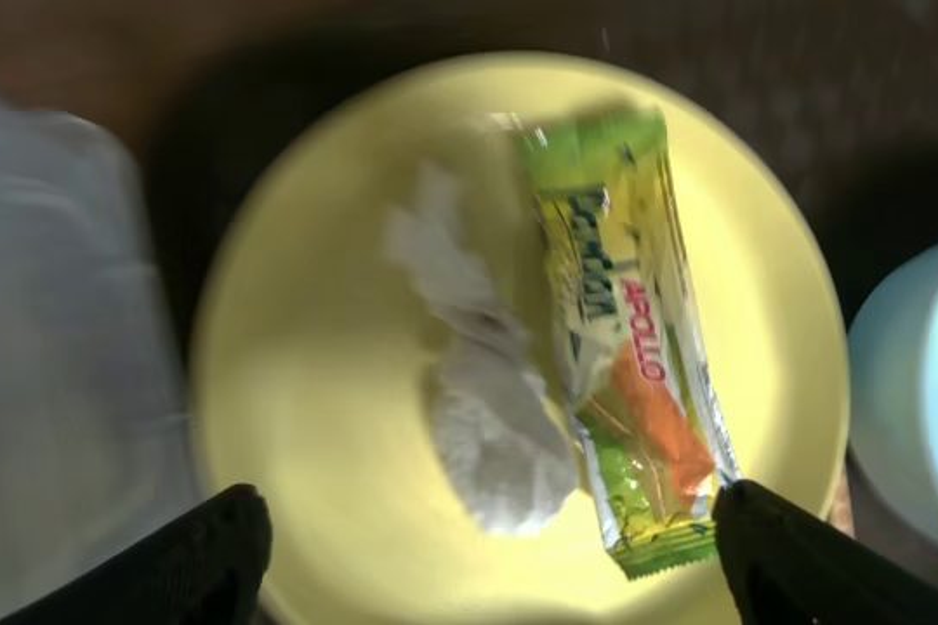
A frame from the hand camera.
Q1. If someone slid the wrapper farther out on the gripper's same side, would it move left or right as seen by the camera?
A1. right

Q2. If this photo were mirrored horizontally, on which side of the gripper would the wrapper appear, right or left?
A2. left

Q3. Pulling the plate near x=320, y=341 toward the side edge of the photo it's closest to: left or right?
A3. left

